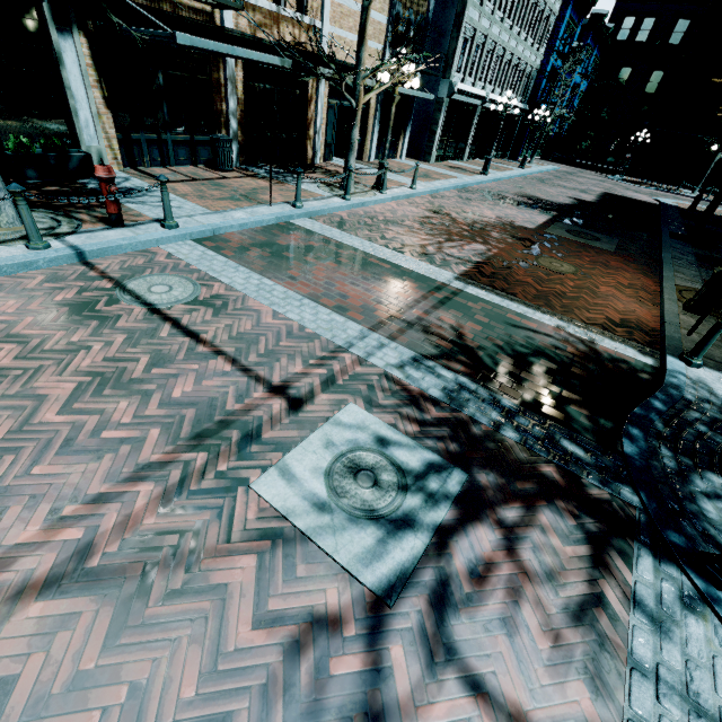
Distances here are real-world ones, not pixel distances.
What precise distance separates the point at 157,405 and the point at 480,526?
120 inches

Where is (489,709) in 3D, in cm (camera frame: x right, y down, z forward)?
(71, 192, 199)

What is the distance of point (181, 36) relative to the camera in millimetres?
6754

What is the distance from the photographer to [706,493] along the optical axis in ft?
11.3

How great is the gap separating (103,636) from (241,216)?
754 cm

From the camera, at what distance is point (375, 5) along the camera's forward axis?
1370cm

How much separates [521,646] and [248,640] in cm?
167

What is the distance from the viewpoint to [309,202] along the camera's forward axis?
31.3 feet

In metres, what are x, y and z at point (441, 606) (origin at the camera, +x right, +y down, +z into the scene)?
(0.53, 1.61, 2.37)

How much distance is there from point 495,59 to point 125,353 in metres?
27.2

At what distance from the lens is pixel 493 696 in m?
2.04

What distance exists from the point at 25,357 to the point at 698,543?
6.41 meters

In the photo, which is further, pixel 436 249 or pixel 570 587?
pixel 436 249

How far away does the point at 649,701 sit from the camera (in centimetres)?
212

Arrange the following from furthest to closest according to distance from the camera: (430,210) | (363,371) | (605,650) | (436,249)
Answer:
(430,210)
(436,249)
(363,371)
(605,650)

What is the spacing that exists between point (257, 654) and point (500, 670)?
142 cm

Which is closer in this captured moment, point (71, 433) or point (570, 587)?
point (570, 587)

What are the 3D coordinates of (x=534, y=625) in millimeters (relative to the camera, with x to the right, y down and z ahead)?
(1130, 1726, 2355)

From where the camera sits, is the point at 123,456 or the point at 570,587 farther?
the point at 123,456

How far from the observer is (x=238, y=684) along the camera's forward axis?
1.92 metres

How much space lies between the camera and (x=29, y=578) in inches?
85.3

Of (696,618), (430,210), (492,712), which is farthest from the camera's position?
(430,210)

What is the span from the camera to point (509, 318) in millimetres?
5969
